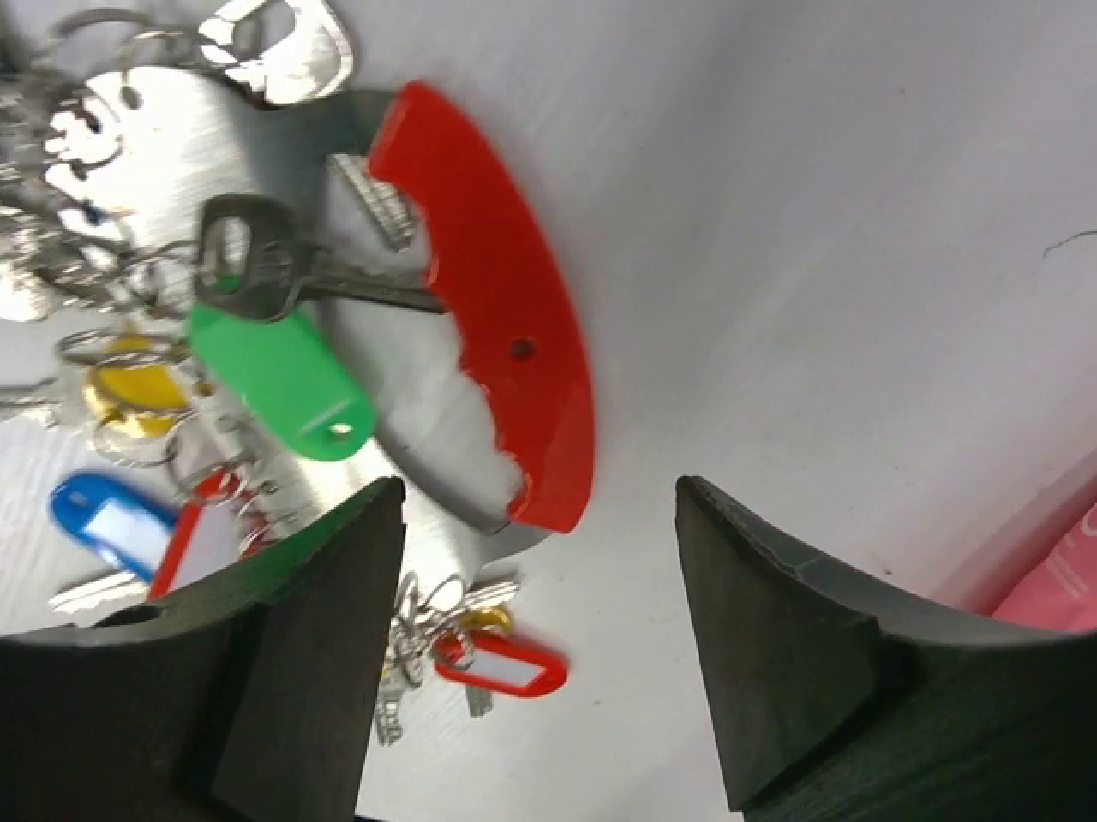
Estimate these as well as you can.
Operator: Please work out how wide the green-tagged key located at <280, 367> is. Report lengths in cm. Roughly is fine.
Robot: 2 centimetres
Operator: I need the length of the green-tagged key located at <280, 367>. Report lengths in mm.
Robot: 40 millimetres
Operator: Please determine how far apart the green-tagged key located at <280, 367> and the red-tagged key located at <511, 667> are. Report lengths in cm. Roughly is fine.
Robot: 13 centimetres
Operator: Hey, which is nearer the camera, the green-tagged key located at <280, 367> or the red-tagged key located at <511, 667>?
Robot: the green-tagged key
